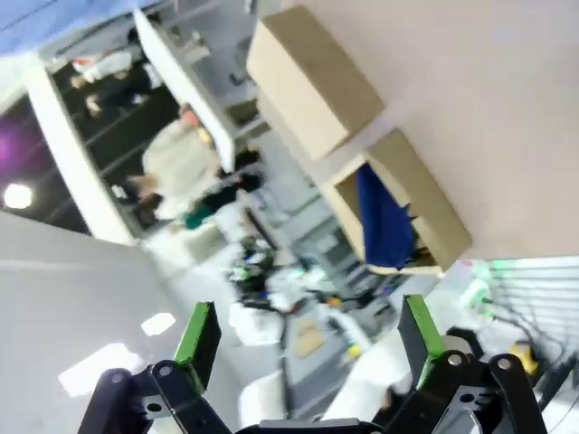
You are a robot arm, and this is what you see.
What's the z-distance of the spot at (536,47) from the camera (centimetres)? about 22.8 centimetres
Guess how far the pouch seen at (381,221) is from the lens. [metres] about 0.577 metres
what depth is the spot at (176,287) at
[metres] about 5.146 metres
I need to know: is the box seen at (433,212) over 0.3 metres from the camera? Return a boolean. true
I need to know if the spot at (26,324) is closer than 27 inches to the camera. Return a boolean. false
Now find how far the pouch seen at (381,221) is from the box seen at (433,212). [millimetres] about 103 millimetres
